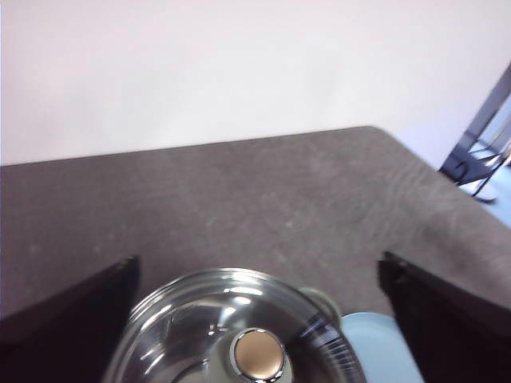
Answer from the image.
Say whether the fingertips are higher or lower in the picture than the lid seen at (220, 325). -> Higher
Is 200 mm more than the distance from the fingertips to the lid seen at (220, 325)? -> No
